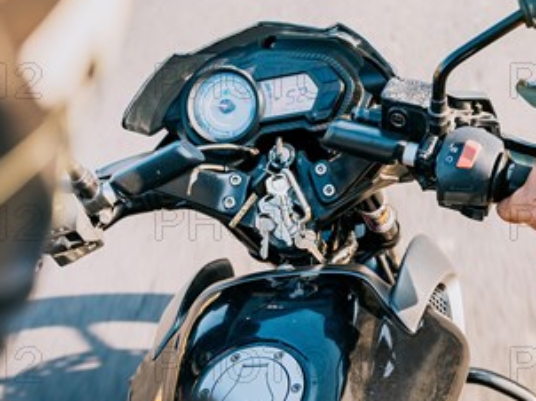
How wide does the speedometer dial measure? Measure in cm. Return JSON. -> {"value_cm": 6.5}
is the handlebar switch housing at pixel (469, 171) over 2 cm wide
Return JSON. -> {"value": true}
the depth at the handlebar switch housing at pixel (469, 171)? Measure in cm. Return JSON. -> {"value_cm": 96.6}
